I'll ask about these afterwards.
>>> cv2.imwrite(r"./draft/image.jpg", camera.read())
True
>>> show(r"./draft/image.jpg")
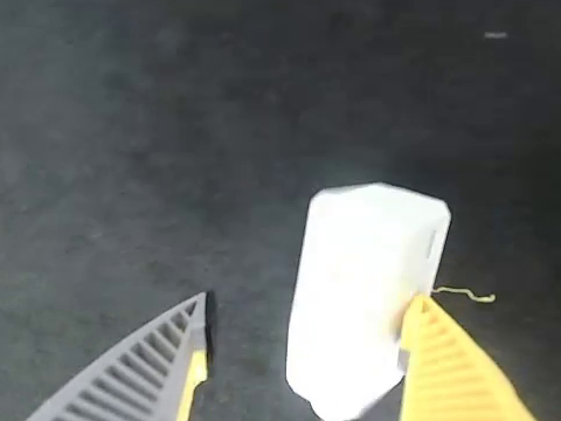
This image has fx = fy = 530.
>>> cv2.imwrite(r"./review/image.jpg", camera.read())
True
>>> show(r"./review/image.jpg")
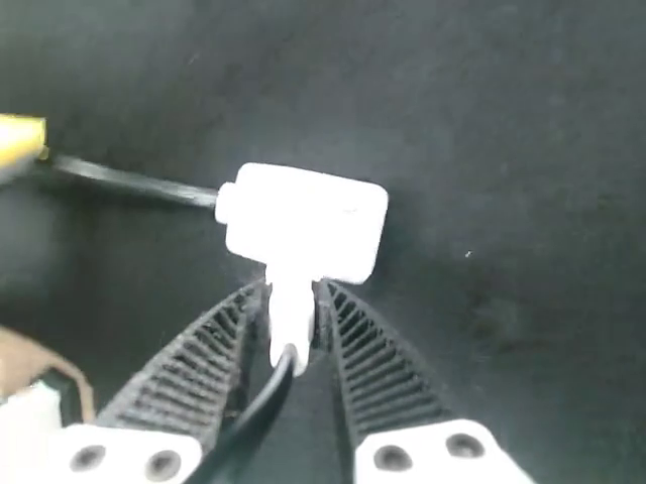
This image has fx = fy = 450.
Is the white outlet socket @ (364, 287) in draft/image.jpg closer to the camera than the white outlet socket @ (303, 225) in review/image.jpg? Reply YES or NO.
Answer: YES
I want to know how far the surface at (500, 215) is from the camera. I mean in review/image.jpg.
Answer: 152 mm
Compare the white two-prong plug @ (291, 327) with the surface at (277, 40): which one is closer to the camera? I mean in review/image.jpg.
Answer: the white two-prong plug @ (291, 327)
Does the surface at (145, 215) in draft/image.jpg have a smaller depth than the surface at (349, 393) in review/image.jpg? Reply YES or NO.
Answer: NO
